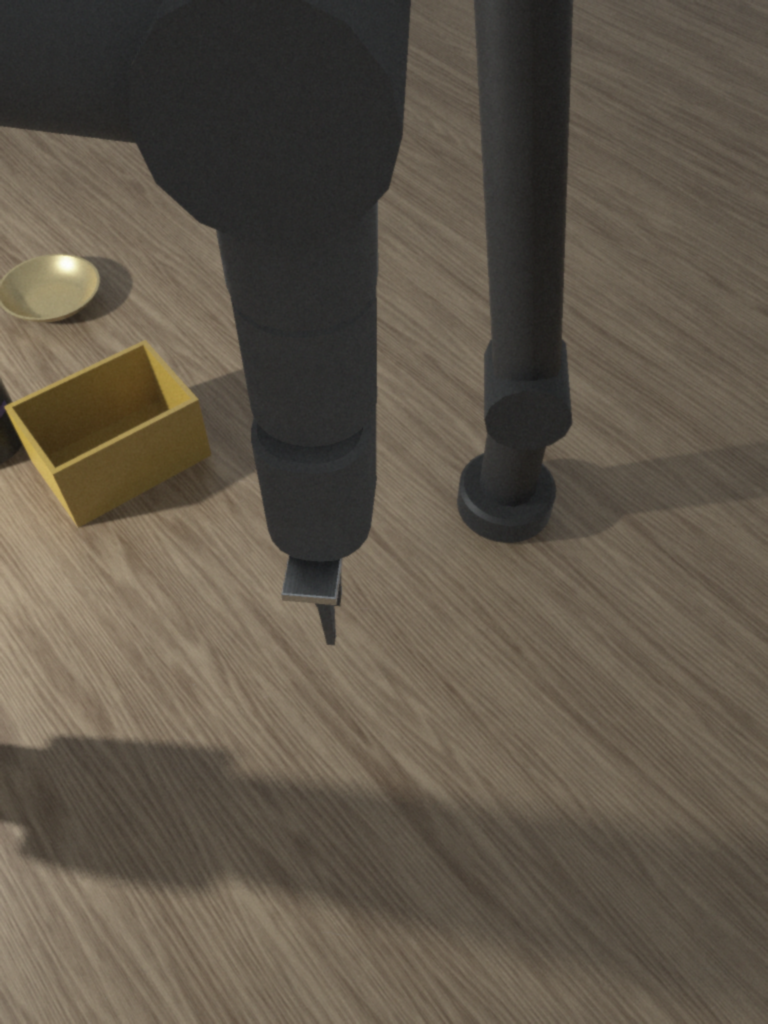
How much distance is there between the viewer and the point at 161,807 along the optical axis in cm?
66.0

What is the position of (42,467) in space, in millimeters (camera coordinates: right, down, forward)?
(-310, -40, 792)

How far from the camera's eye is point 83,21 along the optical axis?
196 millimetres

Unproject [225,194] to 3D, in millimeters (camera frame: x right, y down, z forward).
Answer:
(-39, -78, 214)

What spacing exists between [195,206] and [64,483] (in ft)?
1.95

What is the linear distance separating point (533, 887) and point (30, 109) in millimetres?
588

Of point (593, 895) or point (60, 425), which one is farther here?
point (60, 425)

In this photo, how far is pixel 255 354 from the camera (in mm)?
280

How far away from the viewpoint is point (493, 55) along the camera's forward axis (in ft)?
1.54

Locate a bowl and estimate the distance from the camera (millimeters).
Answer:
(49,287), 1005 millimeters

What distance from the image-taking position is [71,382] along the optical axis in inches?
32.15

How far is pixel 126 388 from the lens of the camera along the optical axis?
865 millimetres

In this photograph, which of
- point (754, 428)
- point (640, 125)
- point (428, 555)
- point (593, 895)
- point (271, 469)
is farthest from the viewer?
point (640, 125)

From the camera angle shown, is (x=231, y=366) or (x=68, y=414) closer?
(x=68, y=414)

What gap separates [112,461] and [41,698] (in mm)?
213

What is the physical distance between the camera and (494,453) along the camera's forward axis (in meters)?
0.74

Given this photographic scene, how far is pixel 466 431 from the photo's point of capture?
34.79 inches

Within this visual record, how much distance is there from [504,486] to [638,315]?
0.35 meters
